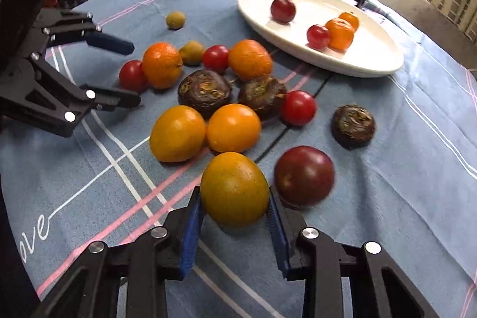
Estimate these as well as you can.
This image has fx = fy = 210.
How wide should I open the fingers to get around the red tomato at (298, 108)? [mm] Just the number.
27

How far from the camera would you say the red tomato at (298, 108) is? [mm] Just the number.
164

